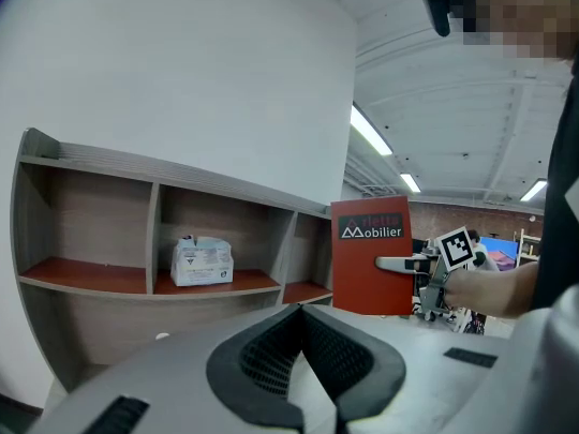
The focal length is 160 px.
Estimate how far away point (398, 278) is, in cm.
28.7
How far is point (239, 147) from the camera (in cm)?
42.4
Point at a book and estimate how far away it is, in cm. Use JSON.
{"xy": [371, 264], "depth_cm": 31.2}
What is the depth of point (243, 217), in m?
0.468
